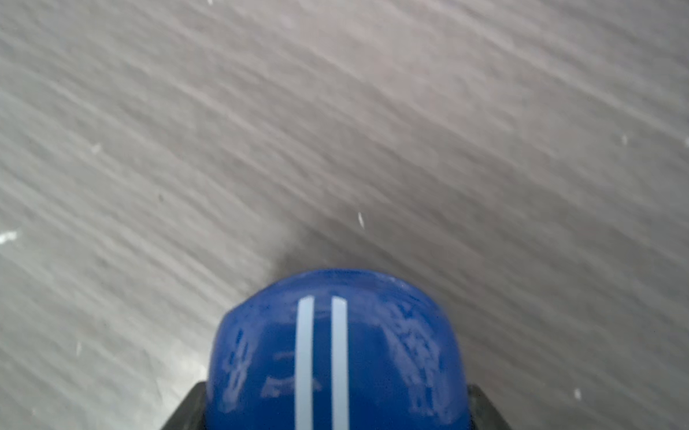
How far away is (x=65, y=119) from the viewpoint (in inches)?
4.53

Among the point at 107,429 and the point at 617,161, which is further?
the point at 107,429

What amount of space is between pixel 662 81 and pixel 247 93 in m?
0.11

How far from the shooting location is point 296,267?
0.352 ft

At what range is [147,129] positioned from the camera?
0.365 ft

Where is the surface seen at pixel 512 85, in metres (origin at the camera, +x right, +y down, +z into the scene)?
(0.043, -0.031, 0.096)

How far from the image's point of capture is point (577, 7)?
0.09m

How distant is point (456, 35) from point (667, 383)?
0.312ft

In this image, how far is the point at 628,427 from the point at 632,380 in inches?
0.43

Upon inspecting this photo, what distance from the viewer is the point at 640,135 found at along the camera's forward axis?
9.2cm

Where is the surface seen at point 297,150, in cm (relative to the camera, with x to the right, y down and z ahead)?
(-1.3, -1.7, 10.5)

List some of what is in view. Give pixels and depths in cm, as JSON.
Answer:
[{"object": "blue shaver", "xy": [335, 404], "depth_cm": 7.4}]

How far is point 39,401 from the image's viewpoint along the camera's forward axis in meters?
0.12

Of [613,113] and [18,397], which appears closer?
[613,113]

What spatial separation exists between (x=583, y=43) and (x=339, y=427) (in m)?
0.10

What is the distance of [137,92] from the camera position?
0.11 metres

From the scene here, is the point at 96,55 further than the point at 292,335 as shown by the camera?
Yes

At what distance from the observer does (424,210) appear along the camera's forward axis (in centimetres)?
10.1
